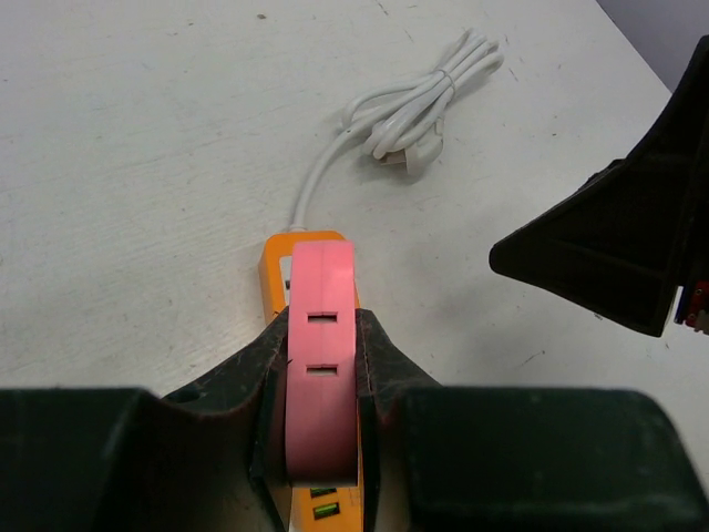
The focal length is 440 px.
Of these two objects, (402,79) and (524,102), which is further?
(524,102)

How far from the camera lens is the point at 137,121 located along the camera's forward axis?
28.0 centimetres

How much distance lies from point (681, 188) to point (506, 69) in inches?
11.91

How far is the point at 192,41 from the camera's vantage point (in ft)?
1.030

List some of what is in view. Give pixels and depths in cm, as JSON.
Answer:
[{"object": "pink plug", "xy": [322, 365], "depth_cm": 9.9}]

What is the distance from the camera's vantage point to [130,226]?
25.5 cm

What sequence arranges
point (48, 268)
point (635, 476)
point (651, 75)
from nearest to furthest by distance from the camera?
point (635, 476) < point (48, 268) < point (651, 75)

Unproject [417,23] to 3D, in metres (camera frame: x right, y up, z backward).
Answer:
(0.064, 0.221, -0.388)

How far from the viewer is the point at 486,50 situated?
35.4 cm

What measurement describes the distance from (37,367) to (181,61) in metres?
0.219

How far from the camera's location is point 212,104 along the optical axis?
300 millimetres

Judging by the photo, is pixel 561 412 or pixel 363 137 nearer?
pixel 561 412

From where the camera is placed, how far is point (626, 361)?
0.319 metres

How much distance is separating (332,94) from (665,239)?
25.0 centimetres

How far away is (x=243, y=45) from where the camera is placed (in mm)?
325

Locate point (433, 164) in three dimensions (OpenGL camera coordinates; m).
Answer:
(0.068, 0.081, -0.335)

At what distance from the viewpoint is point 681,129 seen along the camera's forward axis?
0.139 m

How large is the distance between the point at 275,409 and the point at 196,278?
0.206 m
